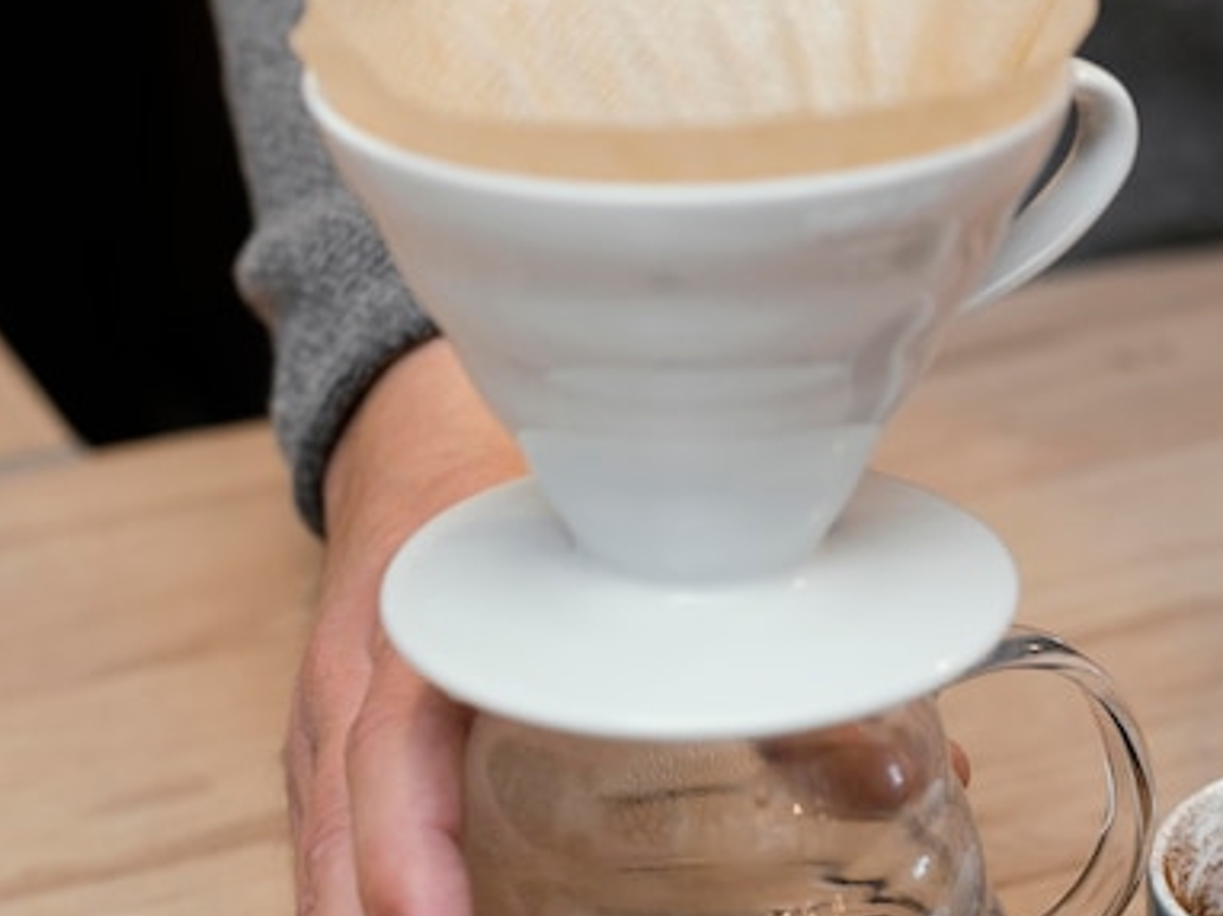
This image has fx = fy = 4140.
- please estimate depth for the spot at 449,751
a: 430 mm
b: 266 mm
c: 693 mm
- c
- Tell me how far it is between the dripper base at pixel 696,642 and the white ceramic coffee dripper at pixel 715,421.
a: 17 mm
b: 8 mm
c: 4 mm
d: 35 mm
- d
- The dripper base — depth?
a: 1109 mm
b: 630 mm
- b
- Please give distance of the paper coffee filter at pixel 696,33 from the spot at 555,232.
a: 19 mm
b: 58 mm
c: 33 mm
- b
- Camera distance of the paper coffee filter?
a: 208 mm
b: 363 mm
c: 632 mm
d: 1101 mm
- c
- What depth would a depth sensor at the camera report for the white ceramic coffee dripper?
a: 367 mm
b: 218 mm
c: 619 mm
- c
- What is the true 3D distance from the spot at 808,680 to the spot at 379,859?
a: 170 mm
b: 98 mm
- b
